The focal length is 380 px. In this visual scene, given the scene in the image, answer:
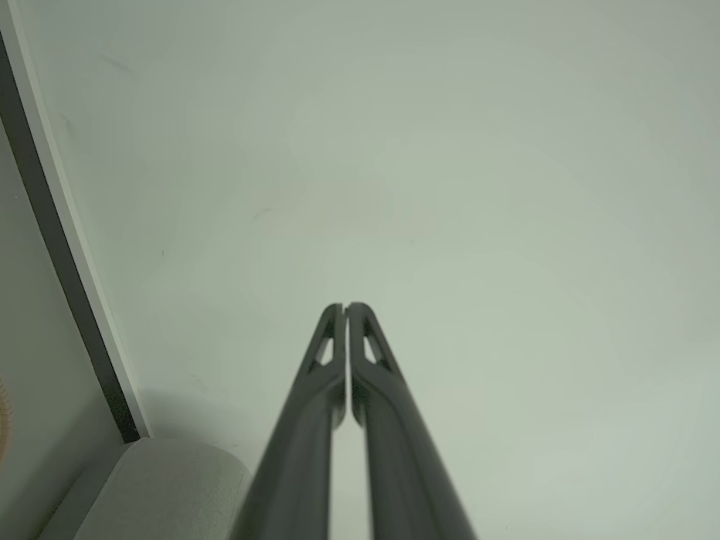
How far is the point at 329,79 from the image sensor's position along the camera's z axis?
516 millimetres

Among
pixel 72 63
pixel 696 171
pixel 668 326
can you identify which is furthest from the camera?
pixel 668 326

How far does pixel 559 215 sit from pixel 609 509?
2.639 ft

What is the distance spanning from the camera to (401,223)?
606 millimetres

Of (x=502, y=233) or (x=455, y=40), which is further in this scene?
(x=502, y=233)

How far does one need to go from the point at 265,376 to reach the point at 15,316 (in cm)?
41.6

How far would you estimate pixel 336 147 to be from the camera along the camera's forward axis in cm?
55.3

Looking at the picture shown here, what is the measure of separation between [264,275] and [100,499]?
461 mm

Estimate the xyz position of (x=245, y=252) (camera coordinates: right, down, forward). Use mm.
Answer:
(-190, -30, 617)

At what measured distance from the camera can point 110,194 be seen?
56.7 centimetres

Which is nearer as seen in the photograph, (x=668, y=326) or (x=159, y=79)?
(x=159, y=79)

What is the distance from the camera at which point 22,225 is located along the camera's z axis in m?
0.54

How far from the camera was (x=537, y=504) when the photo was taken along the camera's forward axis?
0.91 m

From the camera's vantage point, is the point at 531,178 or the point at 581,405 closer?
the point at 531,178

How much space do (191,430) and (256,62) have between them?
2.379 feet

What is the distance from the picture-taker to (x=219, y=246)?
2.002 feet

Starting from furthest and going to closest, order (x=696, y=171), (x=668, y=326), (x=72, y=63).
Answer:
(x=668, y=326) > (x=696, y=171) > (x=72, y=63)

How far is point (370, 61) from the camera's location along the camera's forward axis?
1.672 feet

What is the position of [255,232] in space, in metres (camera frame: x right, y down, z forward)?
(-0.169, -0.061, 0.602)

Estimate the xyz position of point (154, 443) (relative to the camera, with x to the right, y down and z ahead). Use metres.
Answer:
(-0.411, 0.347, 0.711)

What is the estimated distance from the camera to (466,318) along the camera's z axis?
27.00 inches

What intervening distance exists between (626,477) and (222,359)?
948mm

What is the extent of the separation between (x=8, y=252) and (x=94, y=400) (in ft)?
1.12
